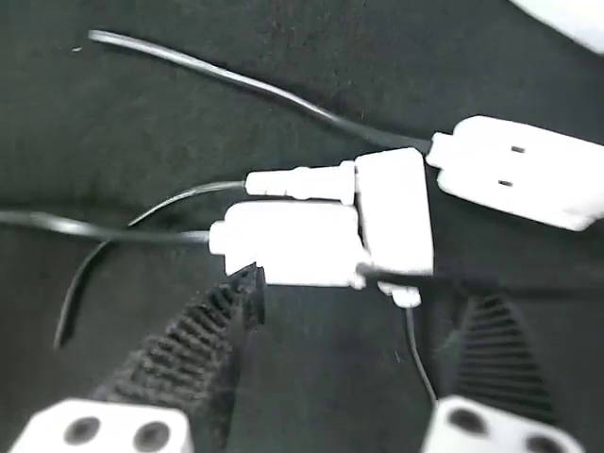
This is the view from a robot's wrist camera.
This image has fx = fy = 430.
In the real scene, the spot at (85,411) and the spot at (263,435) are separated by 139 mm, point to point.
The spot at (528,127) lies at roughly 142 mm from the camera.
The spot at (366,366) sits 185 mm from the camera.
The spot at (45,66) is at a depth of 174 mm.
The spot at (85,411) sits 76 mm from the camera.
